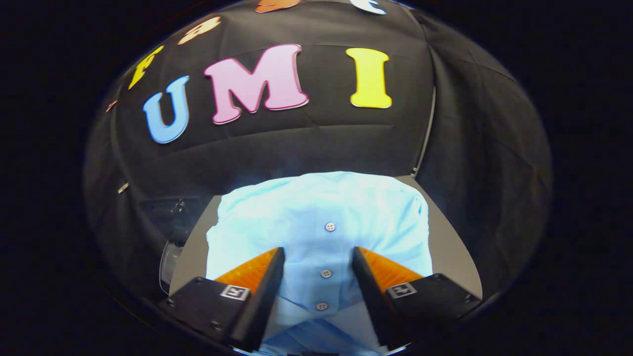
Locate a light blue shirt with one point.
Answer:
(316, 217)

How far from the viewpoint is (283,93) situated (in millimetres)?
443

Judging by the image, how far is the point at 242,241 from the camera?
0.145 metres

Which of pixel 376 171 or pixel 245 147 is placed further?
pixel 376 171

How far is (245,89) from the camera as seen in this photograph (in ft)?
1.350

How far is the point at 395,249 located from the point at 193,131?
72.0 cm

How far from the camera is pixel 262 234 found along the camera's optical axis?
15.0cm

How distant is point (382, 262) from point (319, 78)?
0.564 metres

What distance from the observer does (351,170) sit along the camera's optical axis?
25.39 inches

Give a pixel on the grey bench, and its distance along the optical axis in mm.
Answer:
(447, 252), 120 mm

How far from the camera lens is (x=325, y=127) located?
53.0 cm

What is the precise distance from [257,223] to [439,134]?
73.1cm

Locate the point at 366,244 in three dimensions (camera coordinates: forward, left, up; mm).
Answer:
(138, -42, -64)

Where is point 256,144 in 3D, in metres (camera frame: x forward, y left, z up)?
(0.532, 0.232, 0.167)

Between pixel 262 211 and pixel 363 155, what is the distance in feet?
1.718

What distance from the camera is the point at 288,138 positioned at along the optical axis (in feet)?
1.769

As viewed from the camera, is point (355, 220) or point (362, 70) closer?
point (355, 220)

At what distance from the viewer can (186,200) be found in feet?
0.944
